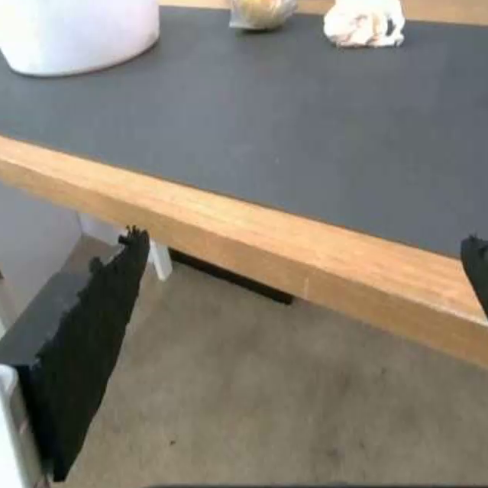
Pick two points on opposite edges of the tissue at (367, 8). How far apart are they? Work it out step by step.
Actual size ≈ 8.6 cm
Opposite edges: (331, 7), (403, 9)
Size in pixels = √((403 - 331)² + (9 - 7)²) = 72 px
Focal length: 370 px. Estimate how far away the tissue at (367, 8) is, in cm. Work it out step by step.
Distance from the camera = focal length · actual size / size in pixels = 370 · 8.6 / 72 = 44.2 cm
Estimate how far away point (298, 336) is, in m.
1.101
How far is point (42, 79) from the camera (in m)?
0.423
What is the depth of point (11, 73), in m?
0.445
